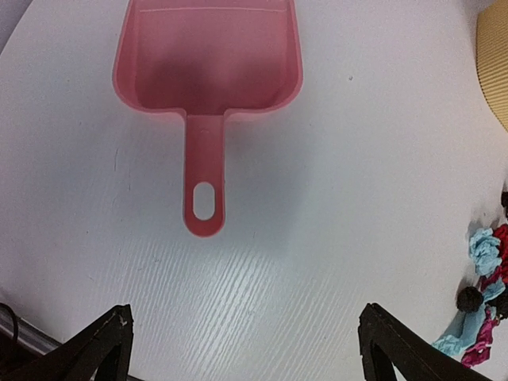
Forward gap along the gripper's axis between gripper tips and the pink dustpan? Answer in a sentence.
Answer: The gripper's remaining advance to be level with the pink dustpan is 16.1 cm.
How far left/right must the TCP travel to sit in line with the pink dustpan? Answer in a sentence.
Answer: I need to move sideways to line up with the pink dustpan, and the move is 3.0 cm to the left.
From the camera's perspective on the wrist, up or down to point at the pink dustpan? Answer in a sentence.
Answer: For the jaws to point directly at the pink dustpan, the camera frame direction is up.
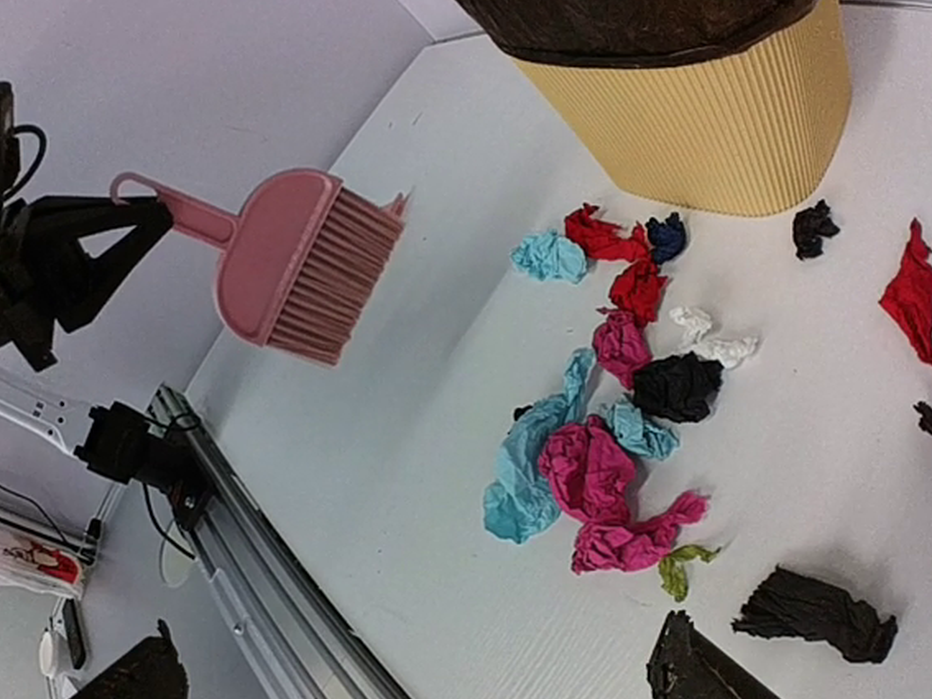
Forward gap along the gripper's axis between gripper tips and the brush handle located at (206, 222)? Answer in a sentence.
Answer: The gripper's remaining advance to be level with the brush handle located at (206, 222) is 25.2 cm.
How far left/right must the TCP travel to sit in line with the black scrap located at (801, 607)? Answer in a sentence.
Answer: I need to move sideways to line up with the black scrap located at (801, 607), and the move is 18.8 cm to the right.
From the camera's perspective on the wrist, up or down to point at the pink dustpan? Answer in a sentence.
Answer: For the jaws to point directly at the pink dustpan, the camera frame direction is up.
